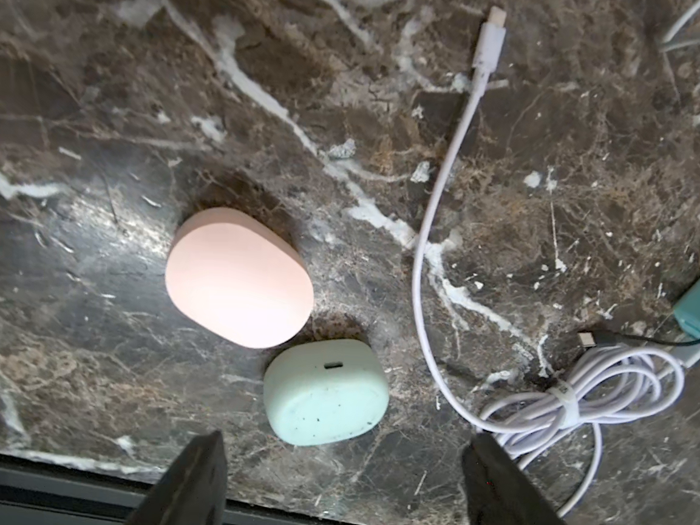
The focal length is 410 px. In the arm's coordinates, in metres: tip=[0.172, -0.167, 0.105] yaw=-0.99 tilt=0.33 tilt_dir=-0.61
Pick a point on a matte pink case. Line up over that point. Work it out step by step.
Matte pink case: at (238, 278)
Spot straight below the gripper: (283, 298)
Offset right in the picture: about -0.016 m
Offset up in the picture: about 0.010 m
Picture right, in the arm's axes = (cos(yaw), sin(yaw)) = (cos(-0.99), sin(-0.99)) = (0.549, -0.836)
Picture up, in the arm's axes = (-sin(yaw), cos(yaw)) = (0.836, 0.549)
Move = offset right * picture right + offset up * picture up = -0.016 * (0.549, -0.836) + 0.010 * (0.836, 0.549) = (0.000, 0.019) m
Goal = tip + move = (0.172, -0.167) + (0.000, 0.019) = (0.172, -0.148) m
Length of the move = sqrt(0.000^2 + 0.019^2) = 0.019 m
Lined up already (within 0.02 m)? 0.019 < 0.02, so yes
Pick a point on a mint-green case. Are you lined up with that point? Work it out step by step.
Mint-green case: at (325, 391)
Spot straight below the gripper: (283, 298)
Offset right in the picture: about 0.016 m
Offset up in the picture: about -0.045 m
Picture right, in the arm's axes = (cos(yaw), sin(yaw)) = (cos(-0.99), sin(-0.99)) = (0.549, -0.836)
Picture up, in the arm's axes = (-sin(yaw), cos(yaw)) = (0.836, 0.549)
Move = offset right * picture right + offset up * picture up = 0.016 * (0.549, -0.836) + (-0.045) * (0.836, 0.549) = (-0.029, -0.038) m
Goal = tip + move = (0.172, -0.167) + (-0.029, -0.038) = (0.143, -0.205) m
Length of the move = sqrt((-0.029)^2 + (-0.038)^2) = 0.048 m
Lined up (within 0.02 m)? 0.048 >= 0.02, so no
